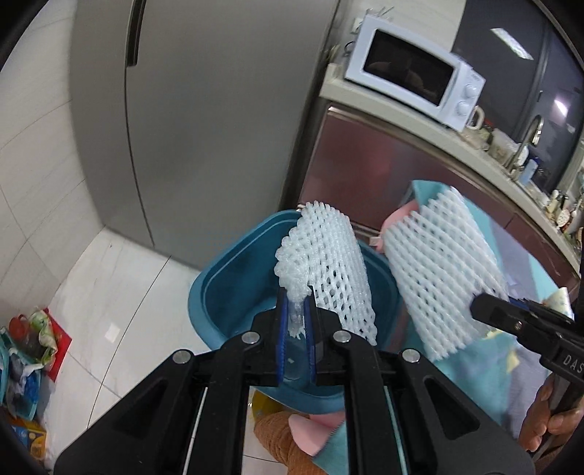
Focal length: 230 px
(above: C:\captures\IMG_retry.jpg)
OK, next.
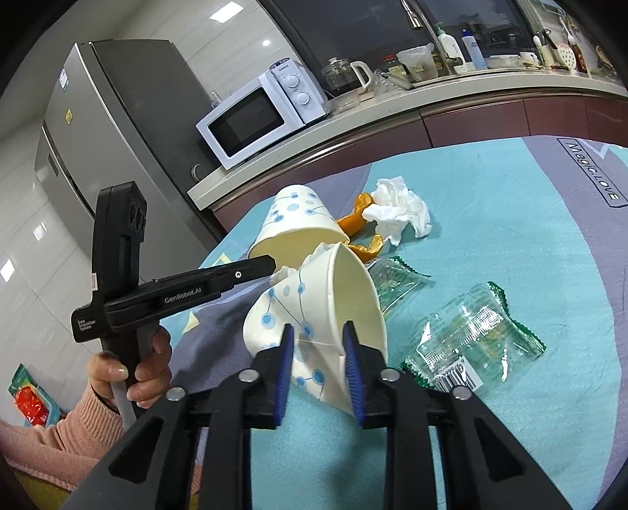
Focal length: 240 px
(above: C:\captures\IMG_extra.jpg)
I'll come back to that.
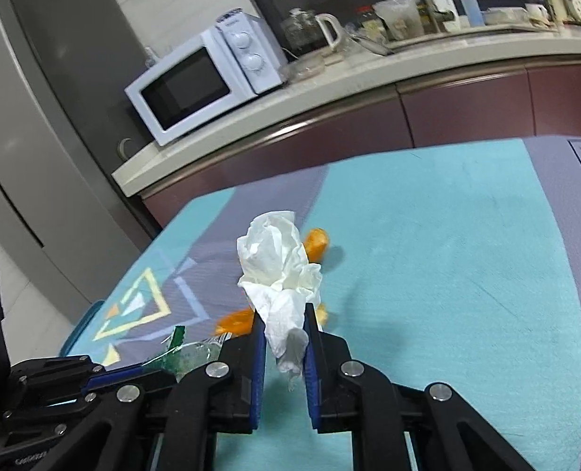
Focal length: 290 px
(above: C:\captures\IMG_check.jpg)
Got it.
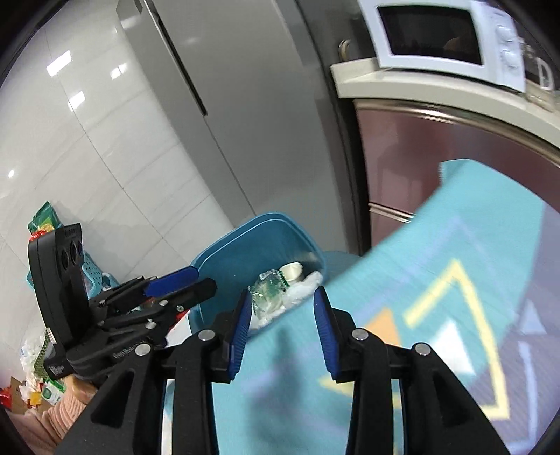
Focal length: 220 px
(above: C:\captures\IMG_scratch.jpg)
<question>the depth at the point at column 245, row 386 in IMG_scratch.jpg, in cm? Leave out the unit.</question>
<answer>13.2</answer>
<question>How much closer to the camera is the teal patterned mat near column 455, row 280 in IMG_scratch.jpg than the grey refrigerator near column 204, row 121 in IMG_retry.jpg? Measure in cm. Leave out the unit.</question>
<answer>31.3</answer>
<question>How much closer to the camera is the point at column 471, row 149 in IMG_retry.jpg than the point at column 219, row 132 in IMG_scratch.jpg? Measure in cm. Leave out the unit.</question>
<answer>24.6</answer>
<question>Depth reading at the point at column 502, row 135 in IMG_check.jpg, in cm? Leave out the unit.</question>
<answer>49.5</answer>
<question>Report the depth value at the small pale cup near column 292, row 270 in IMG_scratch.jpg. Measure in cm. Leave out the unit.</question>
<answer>35.9</answer>
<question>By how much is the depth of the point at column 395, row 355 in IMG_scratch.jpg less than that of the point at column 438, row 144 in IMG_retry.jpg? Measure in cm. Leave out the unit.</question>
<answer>36.7</answer>
